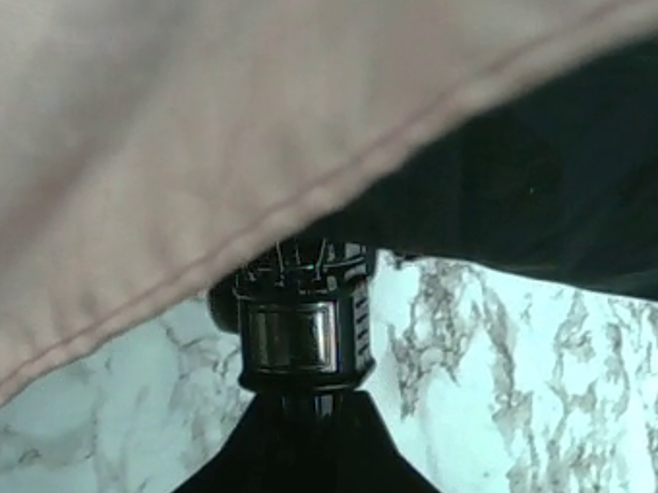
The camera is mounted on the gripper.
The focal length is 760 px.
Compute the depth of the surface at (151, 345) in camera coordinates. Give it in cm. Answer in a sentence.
The z-distance from the camera to the surface at (151, 345) is 51.8 centimetres.
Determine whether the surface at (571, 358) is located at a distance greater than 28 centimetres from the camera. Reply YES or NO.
YES
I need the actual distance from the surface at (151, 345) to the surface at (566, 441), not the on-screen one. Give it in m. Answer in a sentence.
From the surface at (151, 345) to the surface at (566, 441) it is 0.347 metres.
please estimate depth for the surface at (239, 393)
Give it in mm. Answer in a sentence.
The camera sees the surface at (239, 393) at a depth of 528 millimetres.
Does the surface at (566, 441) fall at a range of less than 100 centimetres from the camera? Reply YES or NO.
YES
